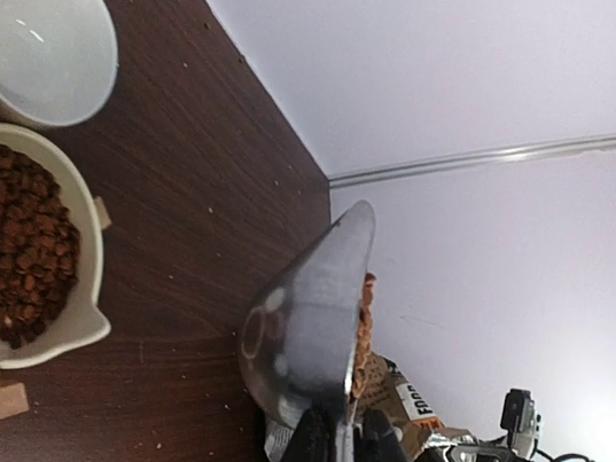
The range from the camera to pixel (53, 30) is 204 mm.
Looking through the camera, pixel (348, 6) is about 528 mm away.
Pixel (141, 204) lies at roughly 336 mm from the camera.
